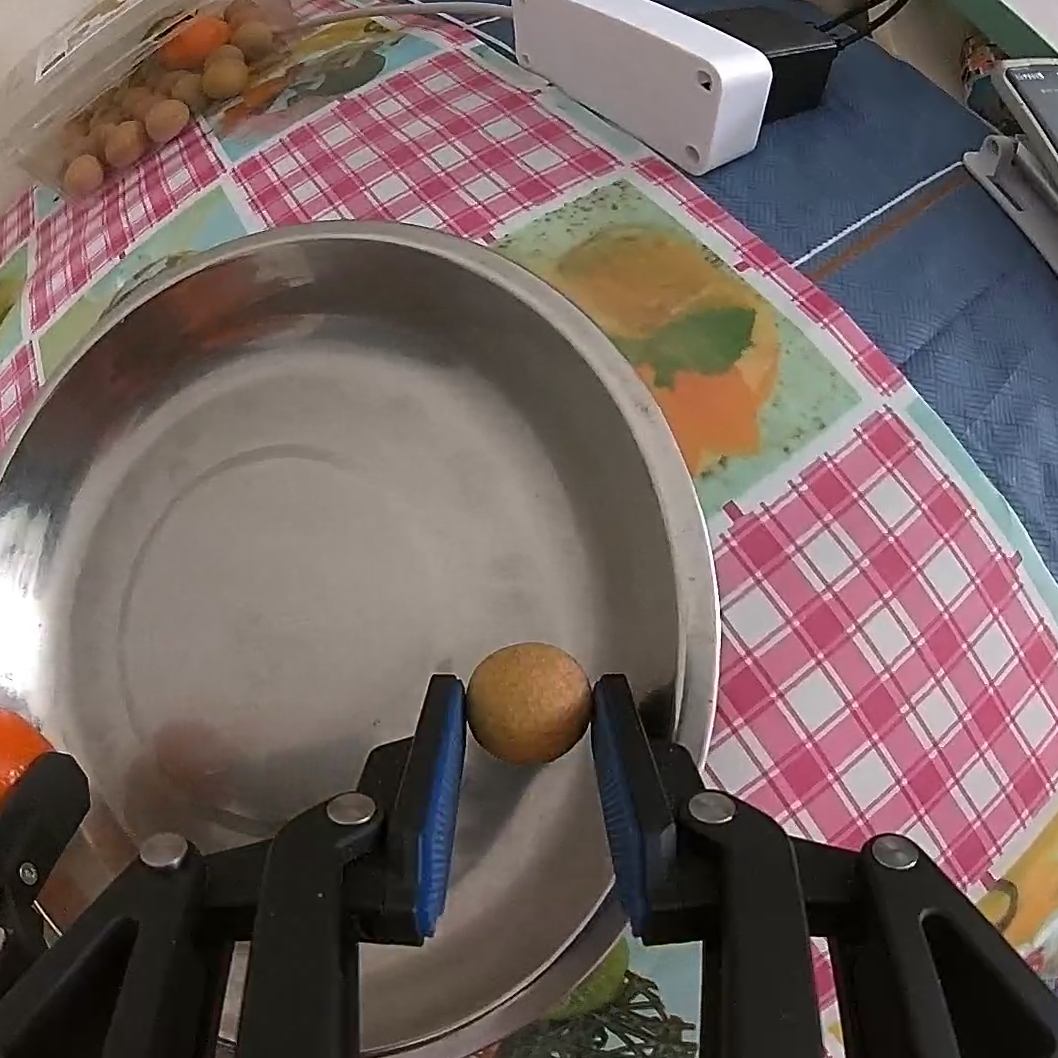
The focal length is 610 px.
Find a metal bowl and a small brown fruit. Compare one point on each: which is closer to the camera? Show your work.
Metal bowl: at (332, 465), depth ~ 17.0 cm
Small brown fruit: at (526, 690), depth ~ 11.1 cm
Depths: 11.1 < 17.0
Closer to the camera: small brown fruit
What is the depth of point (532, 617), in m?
0.148
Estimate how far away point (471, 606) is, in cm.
15.3
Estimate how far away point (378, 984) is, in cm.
11.8
